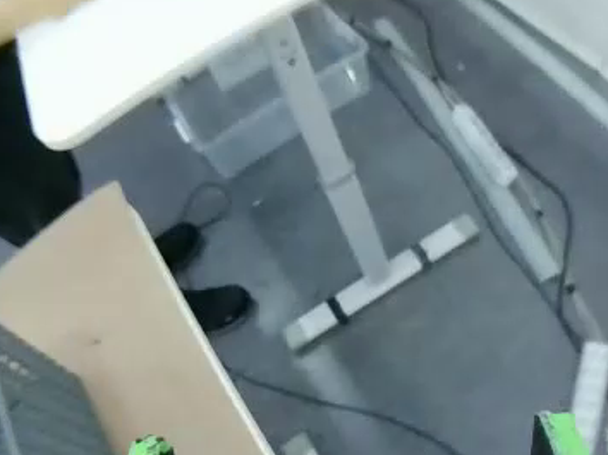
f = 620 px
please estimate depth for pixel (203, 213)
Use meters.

About 1.692 meters

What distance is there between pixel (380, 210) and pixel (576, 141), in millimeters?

About 525 millimeters

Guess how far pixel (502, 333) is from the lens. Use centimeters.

About 127.3 centimeters

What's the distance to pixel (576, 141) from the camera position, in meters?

About 1.457 meters

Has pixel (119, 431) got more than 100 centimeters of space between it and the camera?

No

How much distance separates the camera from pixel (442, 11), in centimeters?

About 183.0 centimeters

